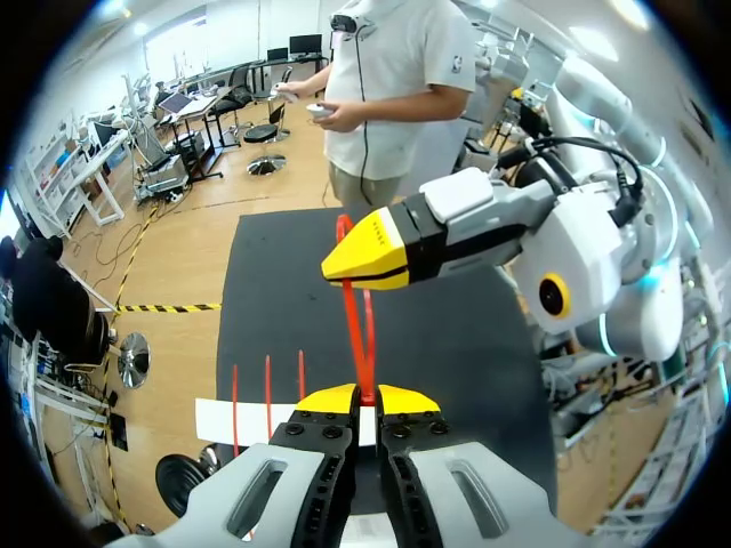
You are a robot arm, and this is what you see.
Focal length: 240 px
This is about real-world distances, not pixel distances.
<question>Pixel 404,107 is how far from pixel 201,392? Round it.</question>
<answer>147 centimetres</answer>
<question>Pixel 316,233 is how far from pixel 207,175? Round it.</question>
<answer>207 centimetres</answer>
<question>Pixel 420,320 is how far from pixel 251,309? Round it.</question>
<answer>34 centimetres</answer>
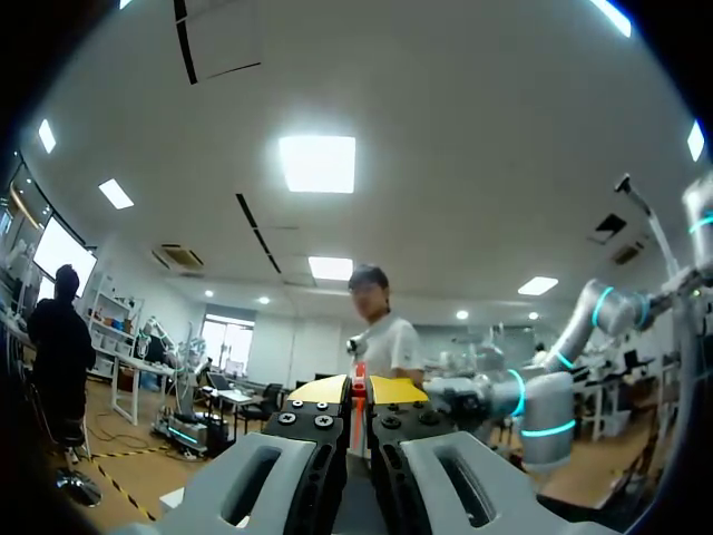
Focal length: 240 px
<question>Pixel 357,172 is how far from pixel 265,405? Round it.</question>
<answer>279 centimetres</answer>
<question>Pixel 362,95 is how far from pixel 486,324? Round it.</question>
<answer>524 centimetres</answer>
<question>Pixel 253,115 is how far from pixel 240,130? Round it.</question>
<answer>19 centimetres</answer>
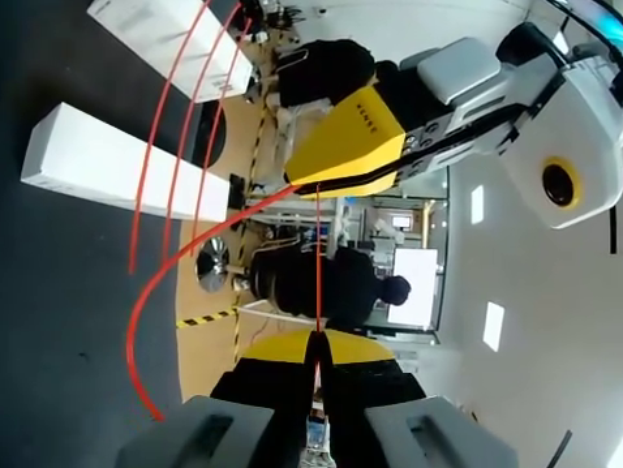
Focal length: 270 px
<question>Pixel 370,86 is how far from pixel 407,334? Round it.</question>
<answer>575 centimetres</answer>
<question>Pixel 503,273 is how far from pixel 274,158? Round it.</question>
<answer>300 centimetres</answer>
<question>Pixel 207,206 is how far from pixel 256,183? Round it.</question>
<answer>190 centimetres</answer>
